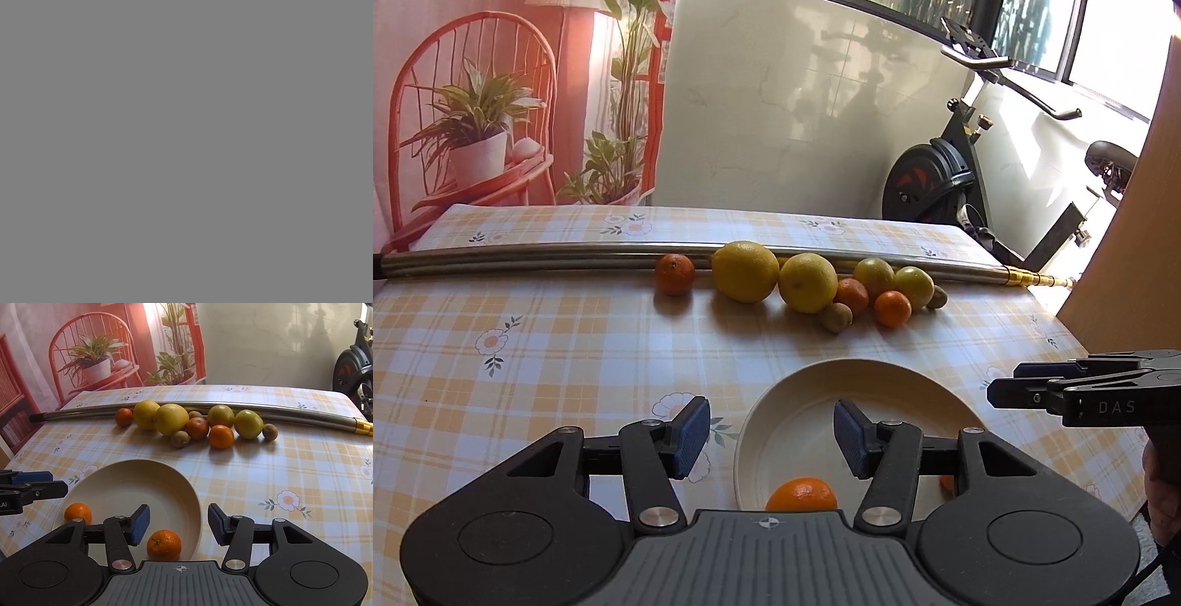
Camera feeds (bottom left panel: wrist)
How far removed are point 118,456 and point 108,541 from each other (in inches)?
10.64

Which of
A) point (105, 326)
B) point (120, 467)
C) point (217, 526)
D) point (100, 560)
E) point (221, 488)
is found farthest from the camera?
point (105, 326)

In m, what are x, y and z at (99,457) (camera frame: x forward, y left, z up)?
(0.330, 0.159, -0.004)

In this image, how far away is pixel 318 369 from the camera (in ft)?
3.518

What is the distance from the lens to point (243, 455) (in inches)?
11.07

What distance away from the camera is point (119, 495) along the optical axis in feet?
0.832

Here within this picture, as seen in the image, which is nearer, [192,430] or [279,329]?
[192,430]

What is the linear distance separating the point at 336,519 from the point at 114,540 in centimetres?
24.6

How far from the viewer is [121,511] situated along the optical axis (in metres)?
0.234

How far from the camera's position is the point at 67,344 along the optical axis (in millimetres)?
588

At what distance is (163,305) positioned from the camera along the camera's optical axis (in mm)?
799

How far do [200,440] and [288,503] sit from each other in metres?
0.173

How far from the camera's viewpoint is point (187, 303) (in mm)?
881

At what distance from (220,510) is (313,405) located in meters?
0.388

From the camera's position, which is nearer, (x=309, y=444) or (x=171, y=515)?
(x=171, y=515)

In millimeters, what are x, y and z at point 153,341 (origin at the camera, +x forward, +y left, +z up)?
(875, 167, 596)

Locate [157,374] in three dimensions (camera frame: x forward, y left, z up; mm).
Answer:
(999, 155, 441)

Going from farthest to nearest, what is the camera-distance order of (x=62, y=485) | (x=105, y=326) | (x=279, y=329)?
(x=279, y=329) > (x=105, y=326) > (x=62, y=485)

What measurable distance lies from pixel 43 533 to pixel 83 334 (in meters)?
0.778

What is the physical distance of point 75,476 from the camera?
11.85 inches

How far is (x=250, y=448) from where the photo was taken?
0.288 m

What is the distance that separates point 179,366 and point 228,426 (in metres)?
0.907

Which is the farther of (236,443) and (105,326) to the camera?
(105,326)
